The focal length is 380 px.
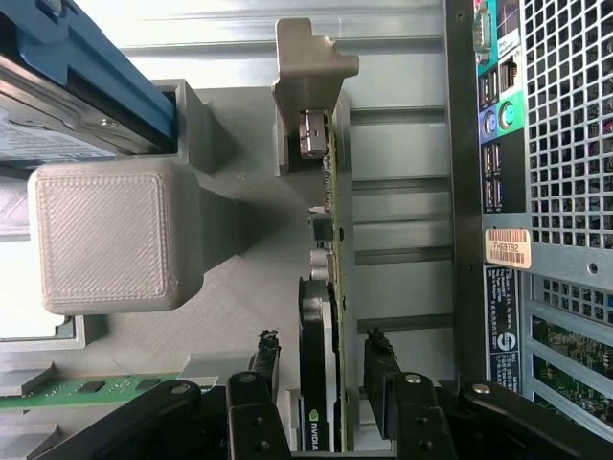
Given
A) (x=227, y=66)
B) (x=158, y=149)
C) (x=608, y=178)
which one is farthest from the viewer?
(x=227, y=66)

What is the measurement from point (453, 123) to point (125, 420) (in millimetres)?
193

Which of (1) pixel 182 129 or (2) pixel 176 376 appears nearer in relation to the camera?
(1) pixel 182 129

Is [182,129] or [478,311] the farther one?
[478,311]

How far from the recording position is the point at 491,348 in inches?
8.02

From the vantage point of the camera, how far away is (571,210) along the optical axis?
13.6cm

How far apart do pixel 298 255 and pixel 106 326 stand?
0.371ft

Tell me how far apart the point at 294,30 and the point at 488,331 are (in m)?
0.185

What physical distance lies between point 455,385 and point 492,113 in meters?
0.151

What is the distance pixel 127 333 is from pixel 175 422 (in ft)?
0.444

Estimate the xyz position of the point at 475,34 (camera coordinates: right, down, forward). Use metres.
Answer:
(0.086, -0.102, 0.189)

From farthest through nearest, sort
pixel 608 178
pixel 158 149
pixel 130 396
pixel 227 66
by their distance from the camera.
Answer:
pixel 227 66 → pixel 130 396 → pixel 158 149 → pixel 608 178

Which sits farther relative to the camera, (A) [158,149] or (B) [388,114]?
(B) [388,114]

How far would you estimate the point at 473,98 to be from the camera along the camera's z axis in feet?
0.644

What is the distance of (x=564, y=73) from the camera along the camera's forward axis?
0.136 metres

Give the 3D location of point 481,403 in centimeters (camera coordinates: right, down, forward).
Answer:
(4.3, 4.1, 9.0)

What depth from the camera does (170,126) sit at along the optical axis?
16.5cm

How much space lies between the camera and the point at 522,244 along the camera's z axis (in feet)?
0.547

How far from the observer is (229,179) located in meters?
0.208

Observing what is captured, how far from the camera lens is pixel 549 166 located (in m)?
0.147

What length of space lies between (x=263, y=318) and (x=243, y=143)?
98 mm

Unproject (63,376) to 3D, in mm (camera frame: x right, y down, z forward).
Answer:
(-134, 78, 207)

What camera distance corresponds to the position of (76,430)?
0.209 metres
